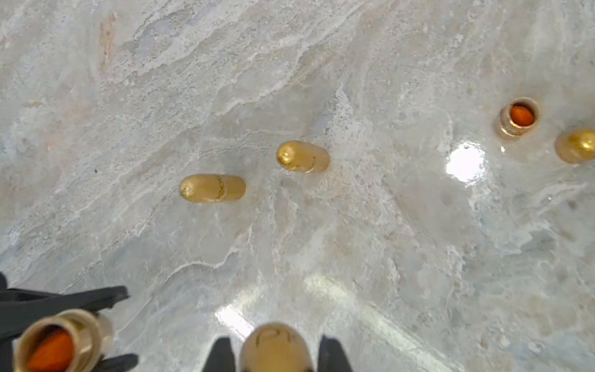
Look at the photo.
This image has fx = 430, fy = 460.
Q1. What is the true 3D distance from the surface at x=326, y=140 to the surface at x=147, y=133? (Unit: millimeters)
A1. 165 mm

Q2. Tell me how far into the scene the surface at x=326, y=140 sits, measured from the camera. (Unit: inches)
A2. 12.8 in

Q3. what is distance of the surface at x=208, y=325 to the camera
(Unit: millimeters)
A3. 360 mm

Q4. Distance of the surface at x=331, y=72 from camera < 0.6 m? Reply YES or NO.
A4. YES

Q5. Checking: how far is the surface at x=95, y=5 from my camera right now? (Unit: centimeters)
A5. 40.1 cm

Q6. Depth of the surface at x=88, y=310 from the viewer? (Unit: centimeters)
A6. 15.8 cm

